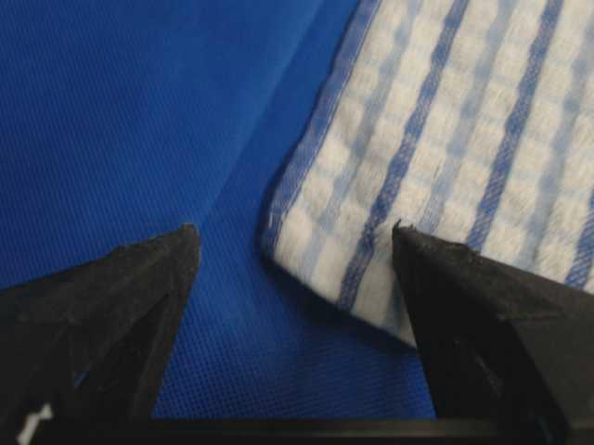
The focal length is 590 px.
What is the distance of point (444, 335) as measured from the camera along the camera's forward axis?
0.431 feet

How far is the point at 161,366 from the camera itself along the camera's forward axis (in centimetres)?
13.7

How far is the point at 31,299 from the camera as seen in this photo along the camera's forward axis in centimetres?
10.2

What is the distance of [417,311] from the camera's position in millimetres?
142

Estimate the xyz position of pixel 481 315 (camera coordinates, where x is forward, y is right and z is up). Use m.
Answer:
(0.100, 0.033, -0.016)

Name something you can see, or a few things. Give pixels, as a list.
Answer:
- towel [445, 158]

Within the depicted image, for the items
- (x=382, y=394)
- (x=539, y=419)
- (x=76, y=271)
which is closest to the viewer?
(x=539, y=419)

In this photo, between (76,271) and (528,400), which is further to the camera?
(76,271)

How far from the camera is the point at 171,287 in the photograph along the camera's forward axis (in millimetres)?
142

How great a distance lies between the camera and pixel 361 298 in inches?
6.65

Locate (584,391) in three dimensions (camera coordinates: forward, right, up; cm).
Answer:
(8.6, 4.4, -2.6)

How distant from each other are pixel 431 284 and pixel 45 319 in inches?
3.02

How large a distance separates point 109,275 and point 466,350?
0.077 meters

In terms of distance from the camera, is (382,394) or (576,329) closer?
(576,329)

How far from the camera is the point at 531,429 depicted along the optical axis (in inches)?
3.30

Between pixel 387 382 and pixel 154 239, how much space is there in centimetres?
7.6

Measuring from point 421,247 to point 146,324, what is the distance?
0.067m

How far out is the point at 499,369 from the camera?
0.093 meters
